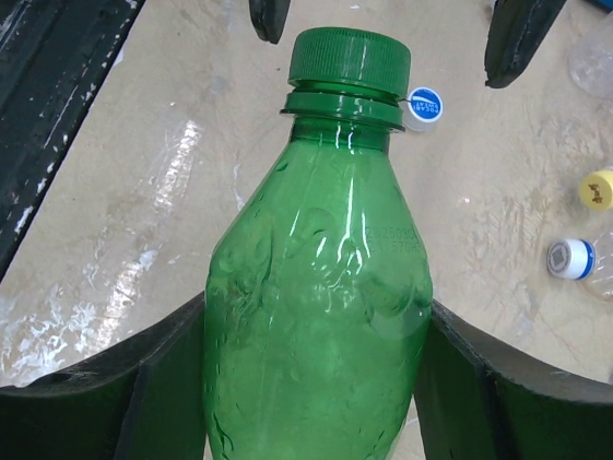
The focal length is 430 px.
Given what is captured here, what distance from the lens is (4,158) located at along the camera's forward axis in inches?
10.63

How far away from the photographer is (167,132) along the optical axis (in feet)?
0.975

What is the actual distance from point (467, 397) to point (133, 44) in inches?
12.42

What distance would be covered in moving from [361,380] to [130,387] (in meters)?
0.049

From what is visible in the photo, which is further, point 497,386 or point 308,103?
point 308,103

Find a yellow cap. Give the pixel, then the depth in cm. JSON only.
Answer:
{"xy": [604, 188], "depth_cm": 30.9}

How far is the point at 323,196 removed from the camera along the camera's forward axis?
0.098 meters

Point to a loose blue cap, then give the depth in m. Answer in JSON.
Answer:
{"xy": [426, 107], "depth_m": 0.324}

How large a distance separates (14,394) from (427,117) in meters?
0.319

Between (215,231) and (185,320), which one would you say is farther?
(215,231)

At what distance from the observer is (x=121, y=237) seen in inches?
10.88

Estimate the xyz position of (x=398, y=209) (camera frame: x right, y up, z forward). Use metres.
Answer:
(0.023, 0.005, 0.105)

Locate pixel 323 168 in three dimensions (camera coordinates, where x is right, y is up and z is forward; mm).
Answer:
(4, 14, 100)

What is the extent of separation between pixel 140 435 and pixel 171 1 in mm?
323

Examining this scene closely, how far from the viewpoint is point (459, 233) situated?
0.323m

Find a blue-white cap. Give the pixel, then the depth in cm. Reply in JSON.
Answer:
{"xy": [570, 258], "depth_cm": 30.5}

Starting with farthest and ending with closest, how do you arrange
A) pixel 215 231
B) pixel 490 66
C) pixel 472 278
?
pixel 472 278 > pixel 215 231 > pixel 490 66

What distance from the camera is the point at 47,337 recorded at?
25.6 centimetres

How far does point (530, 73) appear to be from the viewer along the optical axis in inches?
14.57

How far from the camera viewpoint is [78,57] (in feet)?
0.963
